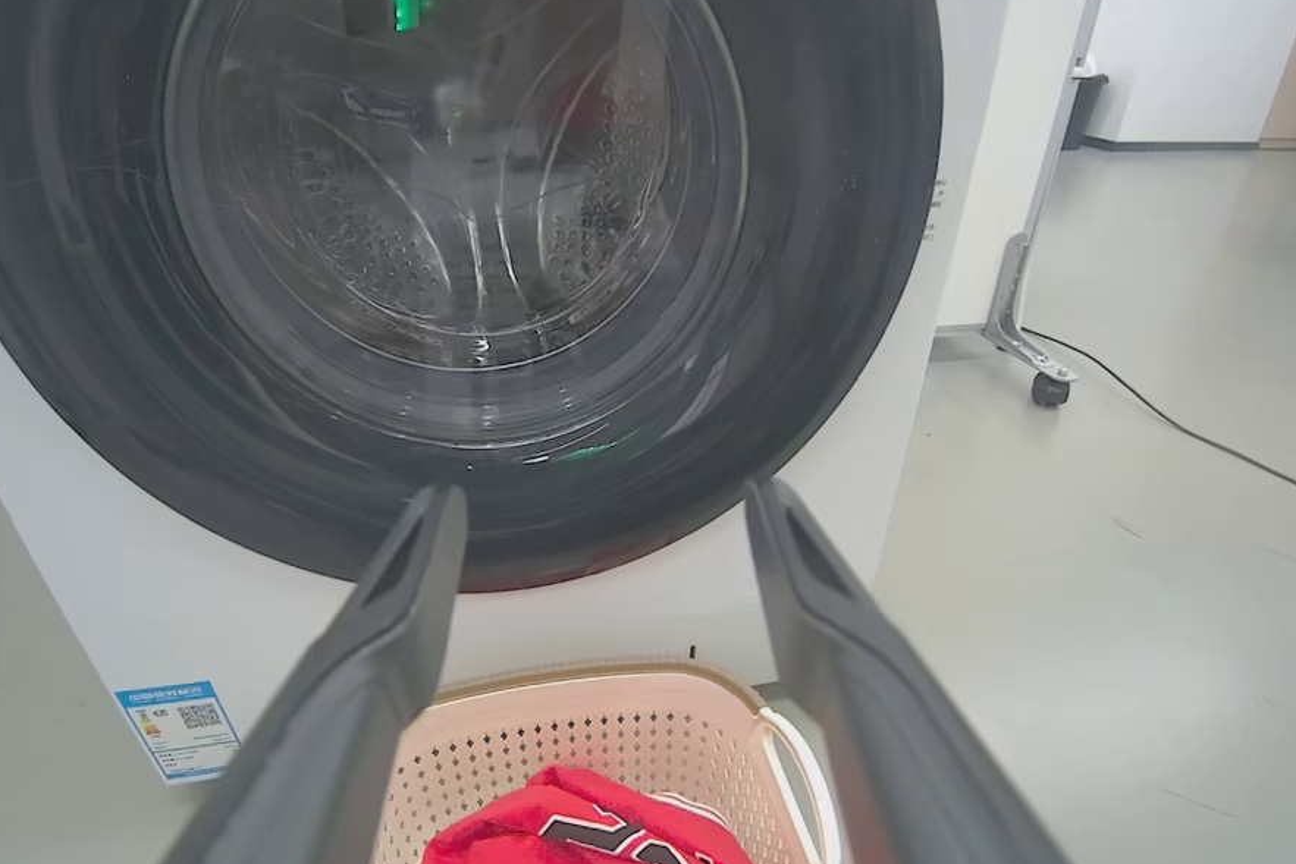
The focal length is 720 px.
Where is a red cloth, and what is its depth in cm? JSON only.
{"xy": [576, 847], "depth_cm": 42.2}
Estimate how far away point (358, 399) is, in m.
0.433
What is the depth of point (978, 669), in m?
0.659
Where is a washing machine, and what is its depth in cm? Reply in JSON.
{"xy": [388, 172], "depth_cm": 40.8}
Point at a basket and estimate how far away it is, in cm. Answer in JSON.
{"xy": [655, 722], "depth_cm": 50.5}
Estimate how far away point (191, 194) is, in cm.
36.0
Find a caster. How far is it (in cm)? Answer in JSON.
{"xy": [1045, 387], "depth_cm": 109.6}
